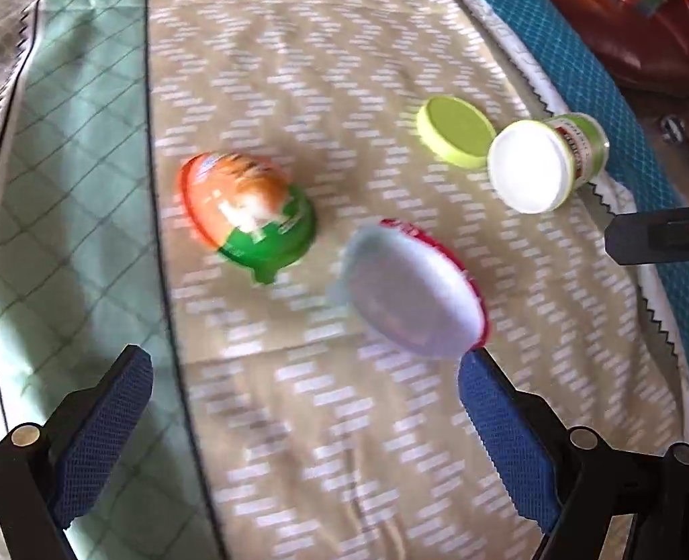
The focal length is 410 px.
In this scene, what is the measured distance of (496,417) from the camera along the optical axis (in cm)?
9.3

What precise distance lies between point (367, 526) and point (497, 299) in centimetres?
12.8

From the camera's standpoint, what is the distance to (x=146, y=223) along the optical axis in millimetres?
167

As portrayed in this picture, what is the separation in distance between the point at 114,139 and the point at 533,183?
0.23 metres

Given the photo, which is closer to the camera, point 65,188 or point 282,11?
point 65,188

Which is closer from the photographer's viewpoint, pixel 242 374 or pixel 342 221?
pixel 242 374

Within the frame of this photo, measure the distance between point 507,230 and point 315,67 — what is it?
0.16 meters

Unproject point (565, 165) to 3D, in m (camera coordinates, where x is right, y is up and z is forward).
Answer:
(0.123, 0.059, 0.198)

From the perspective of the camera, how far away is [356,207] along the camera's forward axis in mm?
204

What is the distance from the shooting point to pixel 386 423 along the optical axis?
16.5 cm

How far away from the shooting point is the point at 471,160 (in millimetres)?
234

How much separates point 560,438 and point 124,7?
13.12 inches

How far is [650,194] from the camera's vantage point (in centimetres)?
30.5

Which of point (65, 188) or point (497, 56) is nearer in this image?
point (65, 188)

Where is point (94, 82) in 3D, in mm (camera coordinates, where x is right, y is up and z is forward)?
(-144, 113, 187)

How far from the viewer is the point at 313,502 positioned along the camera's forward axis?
145 mm

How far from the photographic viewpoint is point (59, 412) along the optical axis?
0.233 feet

